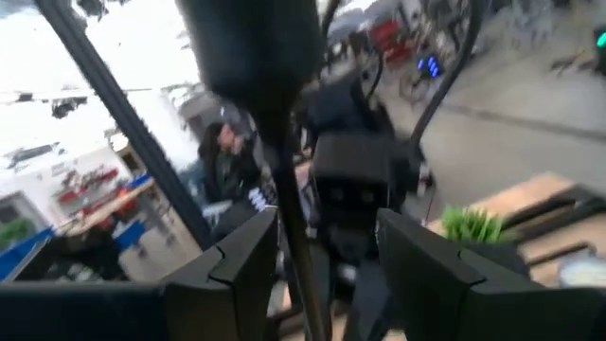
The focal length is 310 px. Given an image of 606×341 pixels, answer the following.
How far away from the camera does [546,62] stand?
3.955 metres

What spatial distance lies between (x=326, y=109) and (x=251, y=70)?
179mm

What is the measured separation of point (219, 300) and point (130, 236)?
4.898 m

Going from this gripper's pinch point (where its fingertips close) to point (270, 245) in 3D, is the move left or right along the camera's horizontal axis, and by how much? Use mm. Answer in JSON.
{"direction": "left", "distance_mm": 20}

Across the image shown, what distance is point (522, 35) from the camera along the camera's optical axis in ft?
16.010

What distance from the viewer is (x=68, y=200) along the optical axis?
373.7cm

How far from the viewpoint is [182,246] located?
13.801 ft

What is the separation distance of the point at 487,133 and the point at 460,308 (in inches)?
137.69

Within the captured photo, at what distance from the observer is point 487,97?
3882mm

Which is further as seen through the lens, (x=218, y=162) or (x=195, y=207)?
(x=218, y=162)

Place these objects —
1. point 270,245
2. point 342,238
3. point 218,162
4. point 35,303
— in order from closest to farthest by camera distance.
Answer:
point 35,303, point 270,245, point 342,238, point 218,162

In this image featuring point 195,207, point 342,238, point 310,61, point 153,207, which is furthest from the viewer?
point 153,207

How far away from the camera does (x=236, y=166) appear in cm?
197.8

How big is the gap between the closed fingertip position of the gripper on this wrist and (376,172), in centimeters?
6.7

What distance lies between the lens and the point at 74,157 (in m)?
3.854

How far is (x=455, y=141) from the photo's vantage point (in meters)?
3.166

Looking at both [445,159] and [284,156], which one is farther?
[445,159]

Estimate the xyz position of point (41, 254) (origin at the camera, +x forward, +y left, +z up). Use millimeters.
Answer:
(555, 475, -156)

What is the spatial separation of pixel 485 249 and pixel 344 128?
11.9 centimetres

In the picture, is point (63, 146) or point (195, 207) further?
point (63, 146)

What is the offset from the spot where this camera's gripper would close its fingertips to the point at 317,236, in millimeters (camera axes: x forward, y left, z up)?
(86, 1, -24)

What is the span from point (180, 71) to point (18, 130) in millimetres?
1823

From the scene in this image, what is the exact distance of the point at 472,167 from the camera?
262.1 cm

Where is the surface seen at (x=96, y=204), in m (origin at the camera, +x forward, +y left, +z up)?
(3.994, 2.695, -0.465)

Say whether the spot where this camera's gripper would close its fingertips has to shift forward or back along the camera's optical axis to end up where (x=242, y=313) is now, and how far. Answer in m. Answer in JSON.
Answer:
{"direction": "back", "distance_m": 0.044}

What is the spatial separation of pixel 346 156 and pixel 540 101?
12.504 feet

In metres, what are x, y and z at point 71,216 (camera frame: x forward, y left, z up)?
(3.723, 2.816, -0.585)
